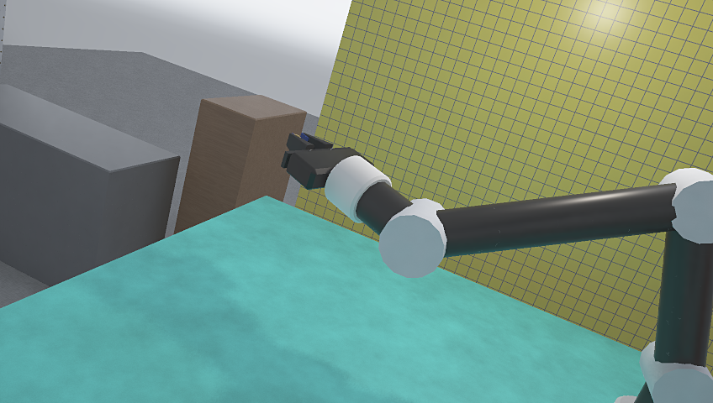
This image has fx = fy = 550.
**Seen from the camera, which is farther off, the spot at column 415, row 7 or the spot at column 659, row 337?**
the spot at column 415, row 7

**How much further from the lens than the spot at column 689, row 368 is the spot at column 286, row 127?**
roughly 1.295 metres

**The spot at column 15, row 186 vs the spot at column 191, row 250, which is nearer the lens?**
the spot at column 191, row 250

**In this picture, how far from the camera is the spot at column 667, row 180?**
roughly 0.605 metres

